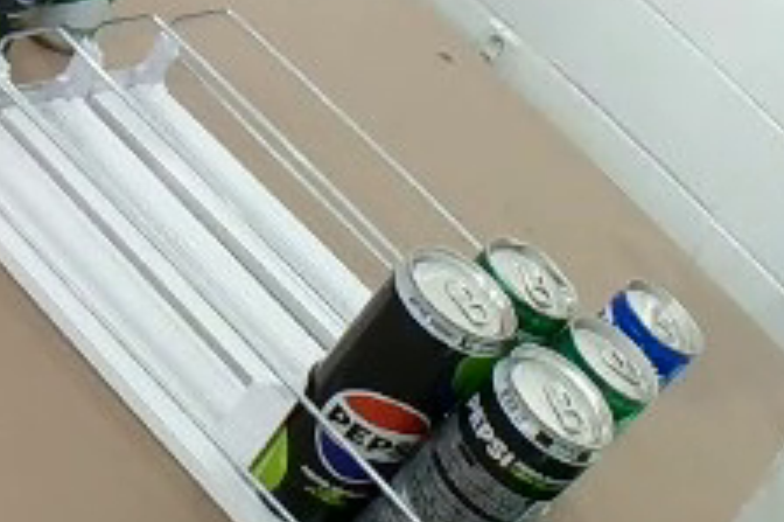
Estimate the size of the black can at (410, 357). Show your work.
Actual size ≈ 13.6 cm
Endpoints: (280, 505), (484, 274)
Size in pixels = sqrt((484 - 280)^2 + (505 - 274)^2) = 308 px
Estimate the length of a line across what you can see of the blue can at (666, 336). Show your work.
Actual size ≈ 4.8 cm
Endpoints: (627, 289), (688, 362)
Size in pixels = sqrt((688 - 627)^2 + (362 - 289)^2) = 95 px
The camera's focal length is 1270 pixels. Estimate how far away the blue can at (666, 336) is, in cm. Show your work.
Distance from the camera = focal length * actual size / size in pixels = 1270 * 4.8 / 95 = 64.2 cm
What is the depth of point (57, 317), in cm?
58.4
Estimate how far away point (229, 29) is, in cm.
90.4
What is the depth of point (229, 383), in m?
0.622
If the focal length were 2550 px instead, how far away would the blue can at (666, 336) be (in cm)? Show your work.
Distance from the camera = focal length * actual size / size in pixels = 2550 * 4.8 / 95 = 128.8 cm
